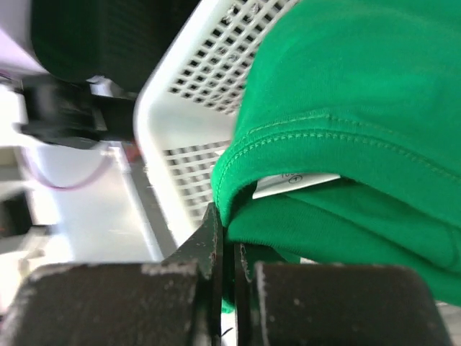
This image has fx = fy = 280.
Given the gripper's current pointing direction, how far ahead of the fingertips is the green garment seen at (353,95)? Roughly is fine. Tell me briefly.
0.02 m along the approach axis.

The green garment on the left side of the tool? (Y/N)
N

For alignment with the white basket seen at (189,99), is a left correction of the hand required? (Y/N)
Y

What's the forward offset of the white basket from the fingertips along the tool axis? Roughly is fine. Tell me briefly.
0.15 m.

